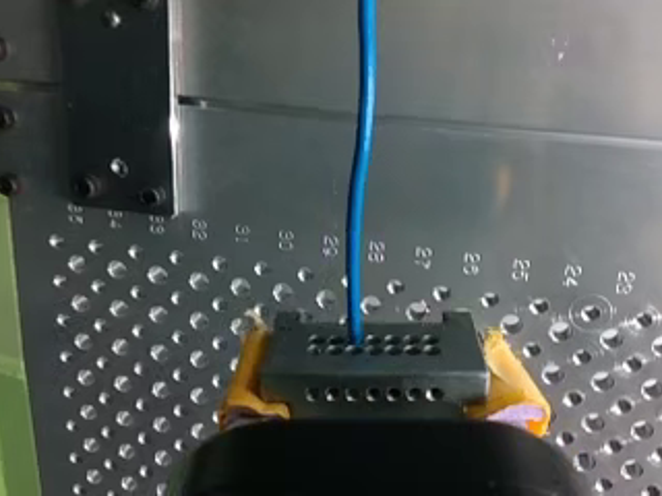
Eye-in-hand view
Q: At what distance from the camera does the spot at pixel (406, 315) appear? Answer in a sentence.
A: The distance between the camera and the spot at pixel (406, 315) comes out to 26.8 centimetres.
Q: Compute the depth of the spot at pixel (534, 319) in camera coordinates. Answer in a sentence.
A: The distance between the lens and the spot at pixel (534, 319) is 25.5 centimetres.
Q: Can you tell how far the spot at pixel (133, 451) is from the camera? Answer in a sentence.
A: The estimated depth of the spot at pixel (133, 451) from the camera is 32.5 centimetres.
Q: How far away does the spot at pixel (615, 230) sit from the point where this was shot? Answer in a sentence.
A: The distance from the camera to the spot at pixel (615, 230) is 23.7 centimetres.
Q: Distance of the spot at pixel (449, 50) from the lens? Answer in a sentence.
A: The camera is separated from the spot at pixel (449, 50) by 23.4 centimetres.
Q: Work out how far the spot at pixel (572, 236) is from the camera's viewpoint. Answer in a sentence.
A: Relative to the camera, the spot at pixel (572, 236) sits at a depth of 24.2 centimetres.
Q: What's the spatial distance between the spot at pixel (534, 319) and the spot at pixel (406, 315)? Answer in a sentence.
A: The Euclidean distance from the spot at pixel (534, 319) to the spot at pixel (406, 315) measures 5.4 centimetres.
